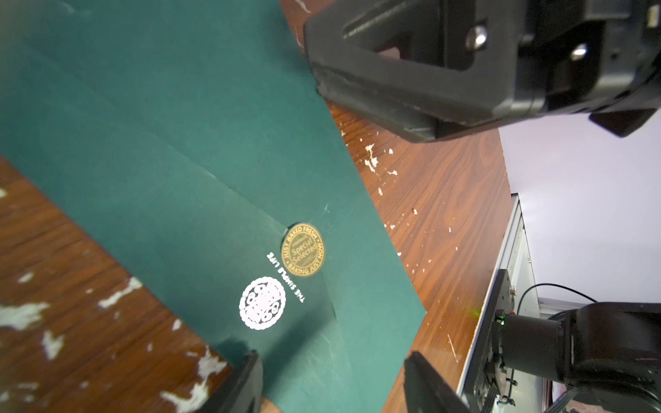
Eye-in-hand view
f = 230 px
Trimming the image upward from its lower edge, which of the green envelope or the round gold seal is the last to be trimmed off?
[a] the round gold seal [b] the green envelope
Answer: b
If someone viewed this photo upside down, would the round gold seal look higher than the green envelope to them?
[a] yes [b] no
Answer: a
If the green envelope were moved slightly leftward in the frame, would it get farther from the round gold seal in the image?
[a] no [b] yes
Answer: b
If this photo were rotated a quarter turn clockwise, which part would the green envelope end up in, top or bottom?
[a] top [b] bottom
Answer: a
